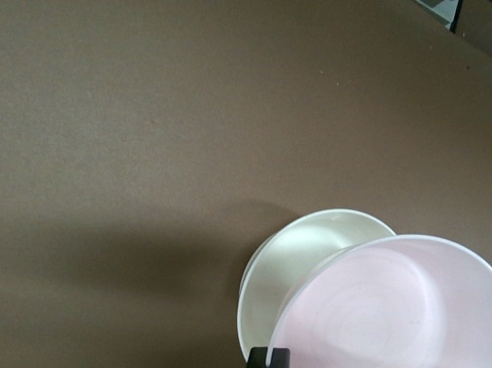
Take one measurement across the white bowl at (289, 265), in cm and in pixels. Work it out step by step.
Actual size ≈ 10.5 cm
Opposite edges: (237, 318), (359, 212)
Size in pixels = √((359 - 237)² + (318 - 212)²) = 162 px
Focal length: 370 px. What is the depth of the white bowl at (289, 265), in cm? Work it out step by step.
Distance = focal length · actual size / size in pixels = 370 · 10.5 / 162 = 24.0 cm
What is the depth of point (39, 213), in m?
0.188
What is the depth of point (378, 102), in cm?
25.3
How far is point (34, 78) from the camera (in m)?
0.181
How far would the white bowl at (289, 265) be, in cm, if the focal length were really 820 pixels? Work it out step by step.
Distance = focal length · actual size / size in pixels = 820 · 10.5 / 162 = 53.1 cm
